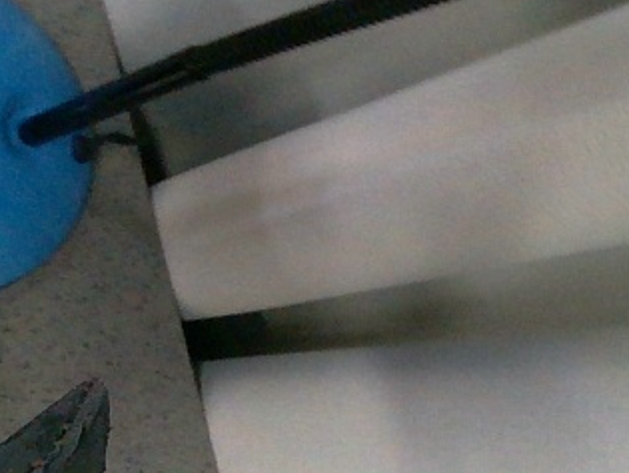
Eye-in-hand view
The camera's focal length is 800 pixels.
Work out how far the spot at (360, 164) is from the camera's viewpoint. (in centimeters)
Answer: 29.2 centimeters
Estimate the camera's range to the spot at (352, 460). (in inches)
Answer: 12.7 inches
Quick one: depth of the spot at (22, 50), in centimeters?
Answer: 34.4 centimeters
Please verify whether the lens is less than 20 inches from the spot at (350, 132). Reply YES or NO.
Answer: YES
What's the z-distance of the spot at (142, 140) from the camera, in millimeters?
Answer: 433 millimeters
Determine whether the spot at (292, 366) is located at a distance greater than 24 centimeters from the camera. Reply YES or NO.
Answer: YES
